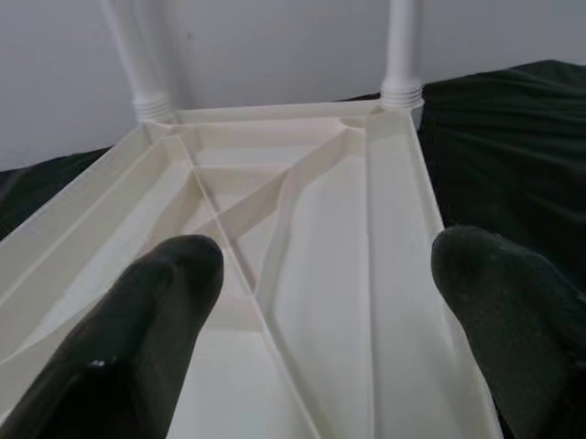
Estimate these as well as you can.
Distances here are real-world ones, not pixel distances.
straight-line distance the point at <206, 277> to the point at <109, 15>:
50.6cm
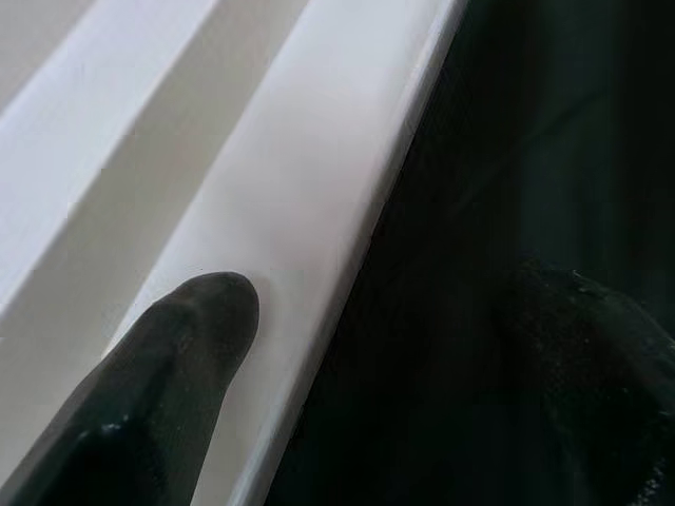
straight-line distance the point at <533, 362> to the point at <524, 349>:
0.4cm
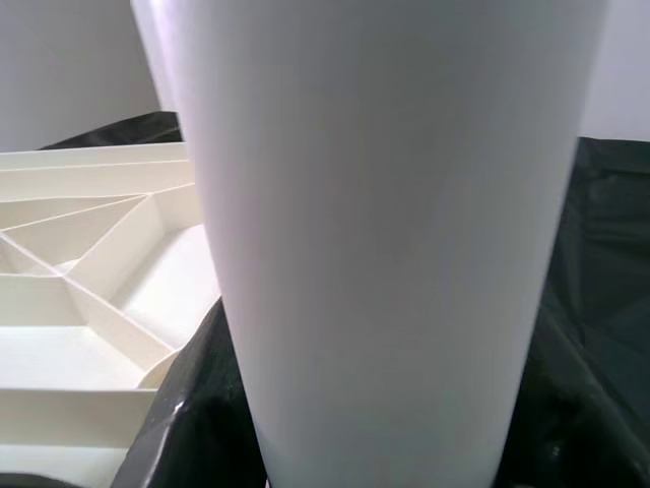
straight-line distance the point at <537, 69> to the point at <539, 43>:
0.3cm
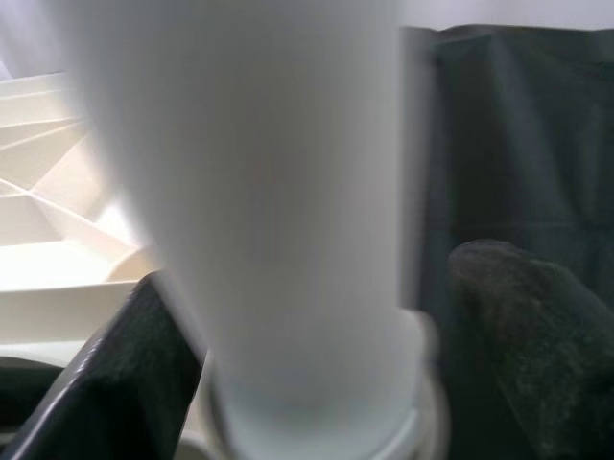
straight-line distance the point at <459, 260> to the point at <277, 105>:
5.4cm
